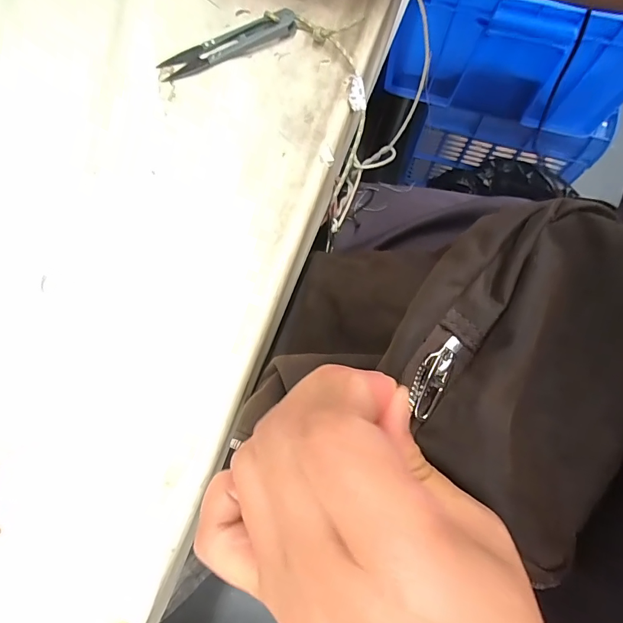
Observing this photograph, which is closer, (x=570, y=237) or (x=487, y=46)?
(x=570, y=237)

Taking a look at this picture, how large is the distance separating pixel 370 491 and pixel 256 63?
30.4 cm

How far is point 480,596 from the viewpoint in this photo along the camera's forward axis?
0.099 meters

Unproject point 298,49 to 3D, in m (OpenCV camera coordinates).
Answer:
(-0.010, -0.193, 0.298)

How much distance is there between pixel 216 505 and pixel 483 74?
2.313ft

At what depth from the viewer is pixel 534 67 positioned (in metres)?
0.568

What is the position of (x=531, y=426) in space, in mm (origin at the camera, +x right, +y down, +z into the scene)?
(86, 45, 158)

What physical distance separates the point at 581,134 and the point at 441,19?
0.319 m

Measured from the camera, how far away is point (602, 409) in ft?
0.503

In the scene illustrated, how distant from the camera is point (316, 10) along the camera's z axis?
306 millimetres

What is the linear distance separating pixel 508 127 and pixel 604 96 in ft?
0.477

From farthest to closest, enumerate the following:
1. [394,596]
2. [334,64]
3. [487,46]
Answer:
[487,46], [334,64], [394,596]

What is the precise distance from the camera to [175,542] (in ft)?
0.727

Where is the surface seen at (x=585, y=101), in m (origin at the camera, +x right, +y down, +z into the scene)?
(0.411, -0.315, 0.602)

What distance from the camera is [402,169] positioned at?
2.928ft

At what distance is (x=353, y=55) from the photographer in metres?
0.294

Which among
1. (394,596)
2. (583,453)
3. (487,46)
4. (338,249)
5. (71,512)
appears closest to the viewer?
(394,596)

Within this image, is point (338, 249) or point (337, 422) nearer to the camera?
point (337, 422)

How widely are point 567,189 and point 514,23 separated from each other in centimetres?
37.1

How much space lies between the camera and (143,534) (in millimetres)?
220

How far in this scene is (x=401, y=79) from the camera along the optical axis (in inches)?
26.37

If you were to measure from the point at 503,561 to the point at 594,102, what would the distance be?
0.722 metres

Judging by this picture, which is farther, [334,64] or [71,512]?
[334,64]
